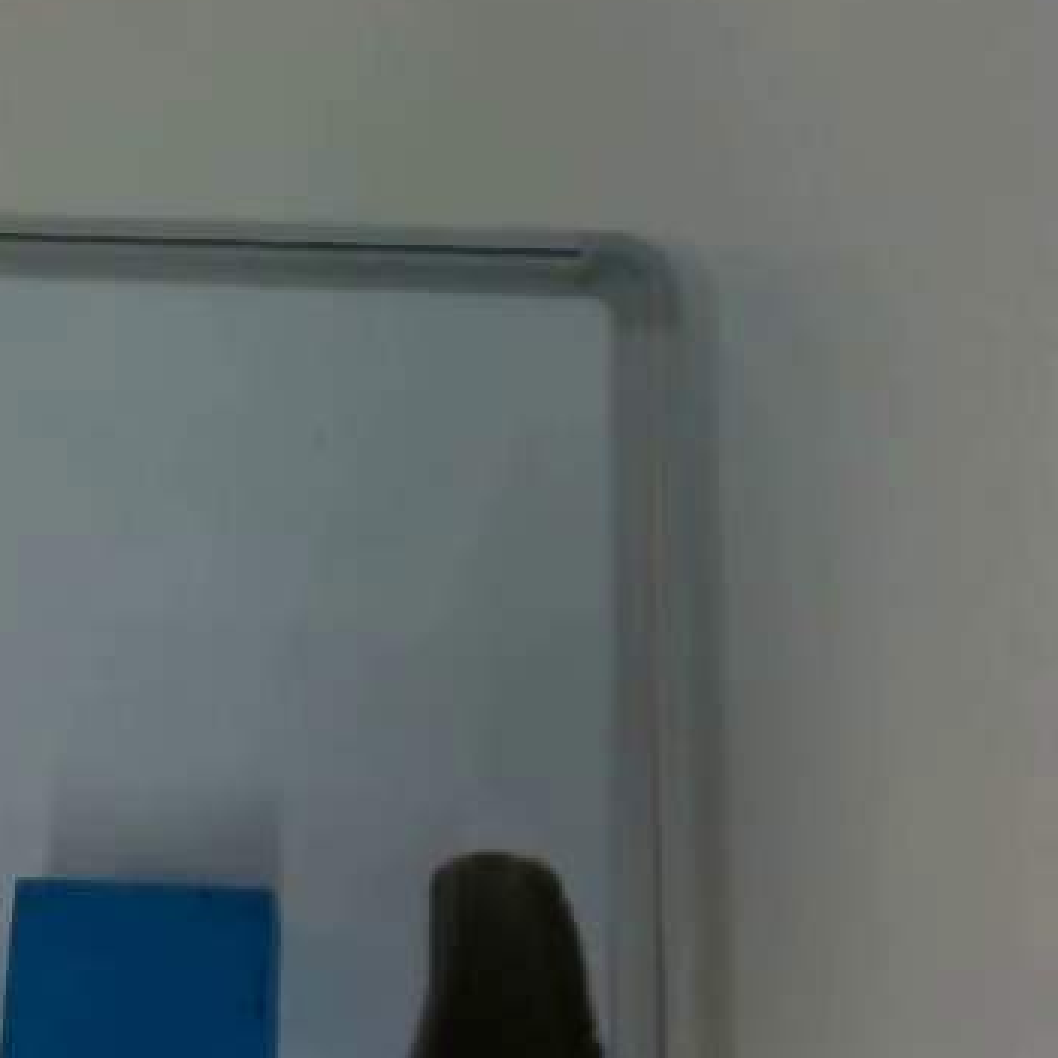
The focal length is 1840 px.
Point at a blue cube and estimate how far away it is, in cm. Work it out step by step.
Pixel: (143, 989)
Opposite edges: (5, 1016), (276, 1027)
Size in pixels = sqrt((276 - 5)**2 + (1027 - 1016)**2) = 271 px
True size ~ 5.1 cm
Distance from the camera = focal length * true size / size in pixels = 1840 * 5.1 / 271 = 34.6 cm
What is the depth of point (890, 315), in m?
0.444
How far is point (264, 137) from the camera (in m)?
0.473
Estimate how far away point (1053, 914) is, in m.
0.392
